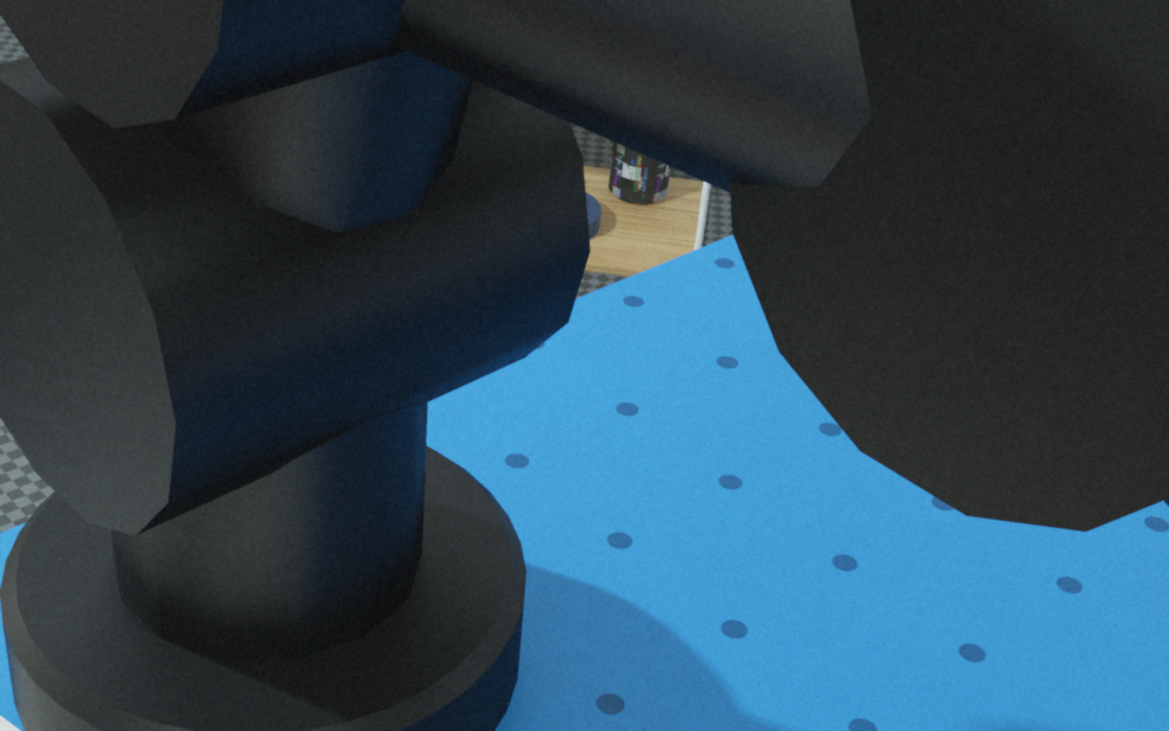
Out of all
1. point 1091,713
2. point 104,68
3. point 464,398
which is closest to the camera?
point 104,68

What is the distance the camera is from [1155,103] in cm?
22.7

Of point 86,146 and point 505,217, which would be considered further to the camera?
point 505,217

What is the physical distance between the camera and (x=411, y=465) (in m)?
0.397

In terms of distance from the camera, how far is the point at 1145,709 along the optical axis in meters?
0.462

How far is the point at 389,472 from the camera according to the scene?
0.390 meters

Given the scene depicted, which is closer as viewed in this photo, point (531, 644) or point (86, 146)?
point (86, 146)

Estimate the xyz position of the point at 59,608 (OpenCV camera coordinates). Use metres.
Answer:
(-0.125, 0.058, 0.408)

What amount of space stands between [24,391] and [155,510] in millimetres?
51

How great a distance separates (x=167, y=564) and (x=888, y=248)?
0.196m

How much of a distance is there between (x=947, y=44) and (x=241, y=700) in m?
0.227

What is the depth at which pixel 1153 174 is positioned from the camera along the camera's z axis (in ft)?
0.757

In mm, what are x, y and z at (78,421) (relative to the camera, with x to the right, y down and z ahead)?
(-103, 11, 350)

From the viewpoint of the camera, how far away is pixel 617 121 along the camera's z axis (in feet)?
0.943

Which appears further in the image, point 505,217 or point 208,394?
point 505,217

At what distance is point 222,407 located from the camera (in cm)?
32.4

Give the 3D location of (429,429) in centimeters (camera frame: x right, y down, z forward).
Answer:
(-4.9, 2.0, 53.9)

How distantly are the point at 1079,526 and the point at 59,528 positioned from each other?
0.269 meters

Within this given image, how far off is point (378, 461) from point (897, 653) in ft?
0.554

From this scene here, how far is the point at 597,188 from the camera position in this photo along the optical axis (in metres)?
2.245

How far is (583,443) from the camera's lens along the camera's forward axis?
53.9 cm

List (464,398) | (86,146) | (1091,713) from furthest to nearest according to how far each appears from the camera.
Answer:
(464,398), (1091,713), (86,146)

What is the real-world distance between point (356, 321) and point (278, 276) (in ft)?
0.072
